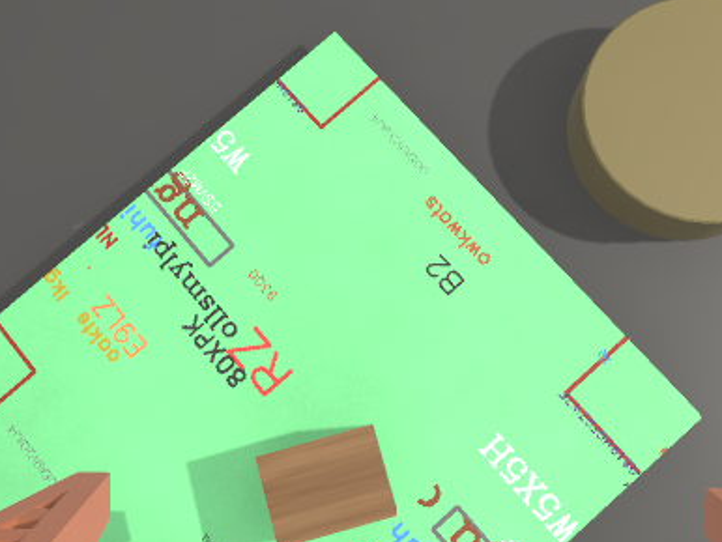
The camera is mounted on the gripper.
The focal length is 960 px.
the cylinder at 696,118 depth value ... 229mm.
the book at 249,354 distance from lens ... 237mm.
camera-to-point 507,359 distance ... 234mm.
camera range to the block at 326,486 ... 213mm.
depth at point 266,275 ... 239mm.
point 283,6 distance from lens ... 262mm.
